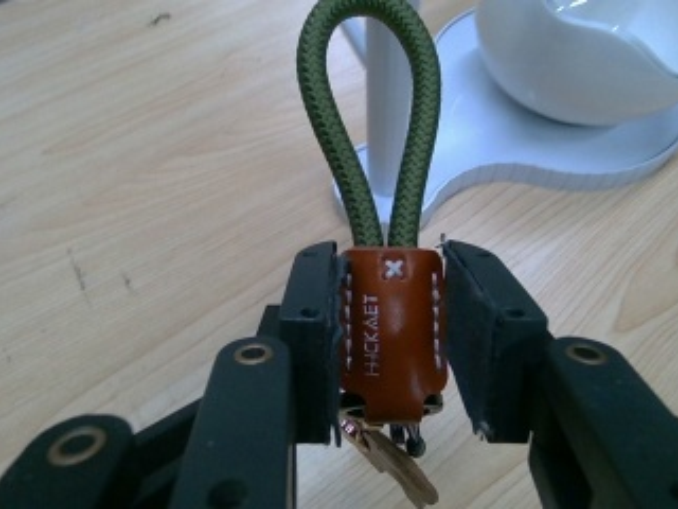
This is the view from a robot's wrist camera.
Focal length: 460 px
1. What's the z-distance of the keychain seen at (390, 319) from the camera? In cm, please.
8.6 cm
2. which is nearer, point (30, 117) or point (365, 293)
point (365, 293)
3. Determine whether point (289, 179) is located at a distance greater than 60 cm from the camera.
no
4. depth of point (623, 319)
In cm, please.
22.3 cm
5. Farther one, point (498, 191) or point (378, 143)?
point (498, 191)
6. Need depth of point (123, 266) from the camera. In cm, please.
24.6 cm
